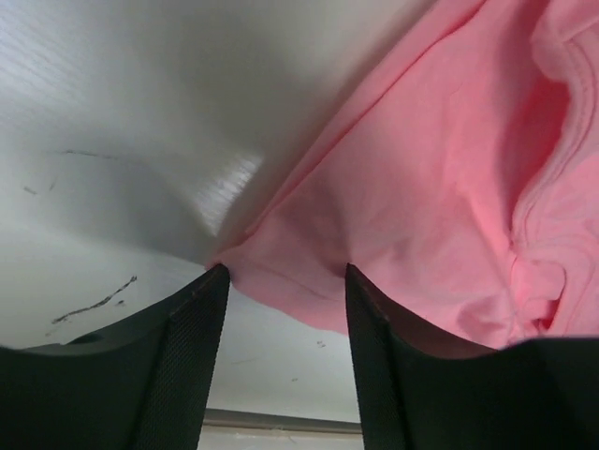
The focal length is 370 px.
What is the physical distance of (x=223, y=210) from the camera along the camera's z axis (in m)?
0.133

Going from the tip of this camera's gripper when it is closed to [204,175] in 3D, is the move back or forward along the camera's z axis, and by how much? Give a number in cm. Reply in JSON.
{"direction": "back", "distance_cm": 2.8}

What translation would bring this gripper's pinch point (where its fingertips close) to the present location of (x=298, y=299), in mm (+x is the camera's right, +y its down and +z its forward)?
(5, 16, 19)

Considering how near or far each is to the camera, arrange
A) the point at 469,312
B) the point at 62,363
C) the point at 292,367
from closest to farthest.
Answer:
the point at 62,363 → the point at 469,312 → the point at 292,367

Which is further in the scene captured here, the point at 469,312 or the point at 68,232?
the point at 469,312

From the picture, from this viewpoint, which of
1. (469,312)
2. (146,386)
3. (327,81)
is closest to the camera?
(146,386)

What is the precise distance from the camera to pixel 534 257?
0.622ft

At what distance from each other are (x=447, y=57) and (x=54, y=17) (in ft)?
0.349

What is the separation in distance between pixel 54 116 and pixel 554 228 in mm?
206

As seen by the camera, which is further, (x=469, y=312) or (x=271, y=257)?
(x=469, y=312)

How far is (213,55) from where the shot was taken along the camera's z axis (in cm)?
9.8

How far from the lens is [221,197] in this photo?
0.424 ft

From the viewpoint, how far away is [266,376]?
0.226m

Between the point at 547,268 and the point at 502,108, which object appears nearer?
the point at 502,108

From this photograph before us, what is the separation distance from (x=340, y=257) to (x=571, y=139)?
0.096 metres

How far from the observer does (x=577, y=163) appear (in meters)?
0.145

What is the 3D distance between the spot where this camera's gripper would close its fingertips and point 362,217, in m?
0.038

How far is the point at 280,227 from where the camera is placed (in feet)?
0.452

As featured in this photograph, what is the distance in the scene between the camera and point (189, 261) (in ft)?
0.476

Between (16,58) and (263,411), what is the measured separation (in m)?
0.244

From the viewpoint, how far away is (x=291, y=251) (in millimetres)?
145

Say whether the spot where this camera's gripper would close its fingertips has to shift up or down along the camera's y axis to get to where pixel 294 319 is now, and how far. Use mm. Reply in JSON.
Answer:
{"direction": "down", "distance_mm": 31}

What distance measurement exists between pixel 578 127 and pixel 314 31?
0.103 meters

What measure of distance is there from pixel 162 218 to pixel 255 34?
0.068 metres

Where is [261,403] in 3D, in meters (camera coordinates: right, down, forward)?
(-0.026, 0.119, 0.249)

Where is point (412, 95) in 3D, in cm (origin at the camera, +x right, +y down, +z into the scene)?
(3.6, -4.3, 11.7)

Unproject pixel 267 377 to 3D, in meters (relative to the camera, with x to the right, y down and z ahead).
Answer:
(-0.020, 0.091, 0.226)
